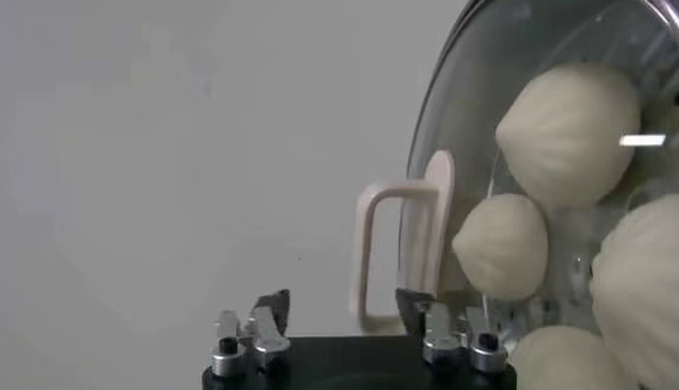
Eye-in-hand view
Can you tell how far the spot at pixel column 112, row 180 is from the camera?
A: 527 mm
B: 786 mm
=> A
Can you tell how far the spot at pixel column 51, row 184 is from the camera?
A: 1138 mm
B: 523 mm
=> B
Can you tell how far the spot at pixel column 339, row 150 is from the camera?
A: 1838 mm
B: 993 mm
C: 536 mm
=> C
Can you tell how far the spot at pixel column 185, row 97 is from the camera?
A: 4219 mm
B: 1042 mm
C: 2097 mm
D: 518 mm
=> D
Can you tell how far the spot at pixel column 502, row 239 is from the camera?
A: 260 mm
B: 498 mm
=> A
